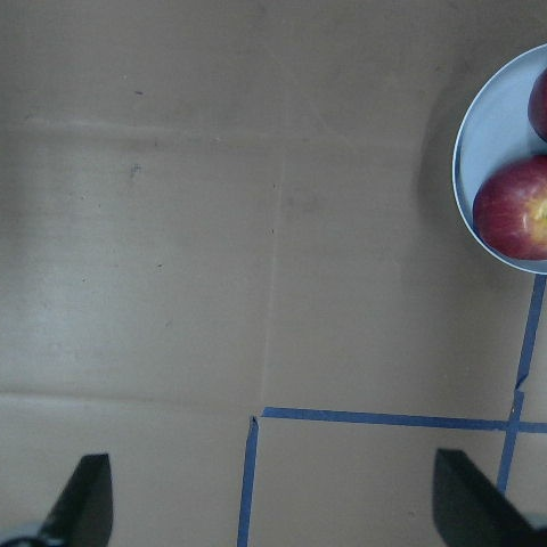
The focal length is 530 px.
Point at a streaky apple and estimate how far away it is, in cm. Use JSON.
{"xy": [532, 207], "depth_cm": 37.6}
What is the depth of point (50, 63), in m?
0.420
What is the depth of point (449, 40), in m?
0.419
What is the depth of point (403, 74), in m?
0.424
